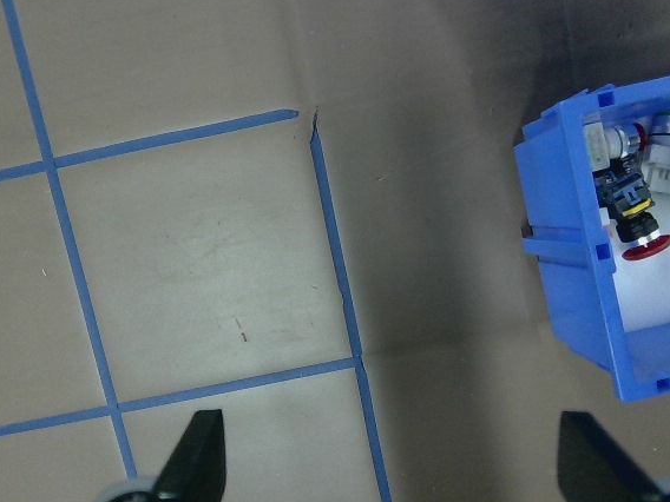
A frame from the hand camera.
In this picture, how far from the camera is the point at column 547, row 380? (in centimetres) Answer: approximately 51.7 cm
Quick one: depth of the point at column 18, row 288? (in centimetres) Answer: approximately 51.0 cm
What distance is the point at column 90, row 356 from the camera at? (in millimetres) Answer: approximately 518 mm
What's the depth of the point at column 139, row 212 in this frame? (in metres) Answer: approximately 0.499 m
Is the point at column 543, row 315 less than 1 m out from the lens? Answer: yes
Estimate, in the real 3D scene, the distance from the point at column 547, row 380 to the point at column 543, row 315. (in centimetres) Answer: approximately 6.3 cm
